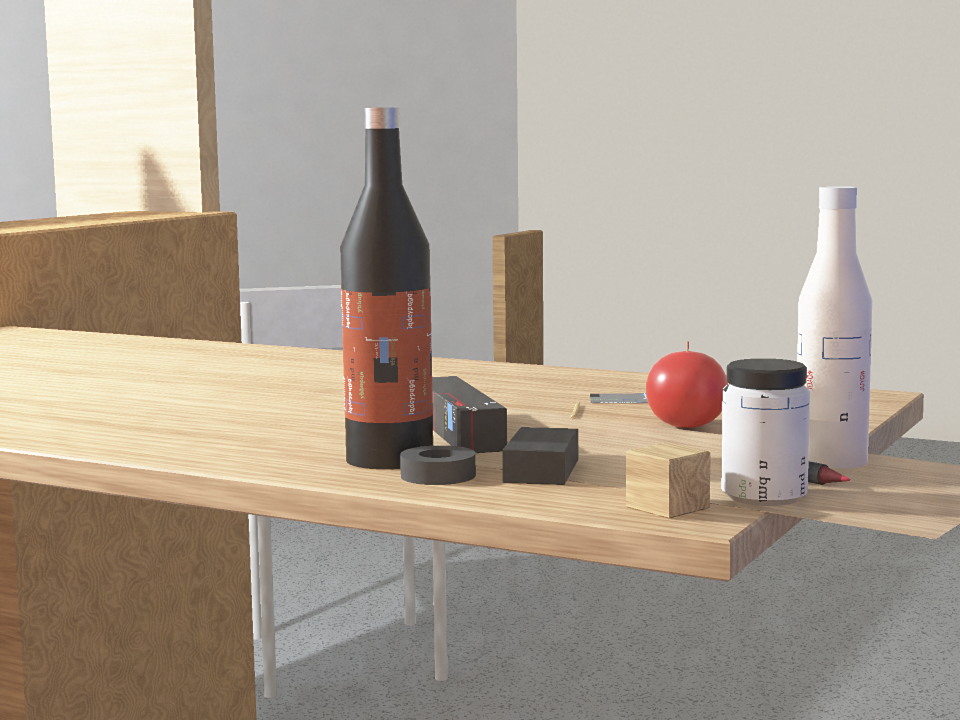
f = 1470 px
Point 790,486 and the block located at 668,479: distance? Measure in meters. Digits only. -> 0.10
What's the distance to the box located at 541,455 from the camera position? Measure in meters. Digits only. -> 1.18
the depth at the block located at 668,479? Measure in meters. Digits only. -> 1.07
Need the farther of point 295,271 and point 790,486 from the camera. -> point 295,271
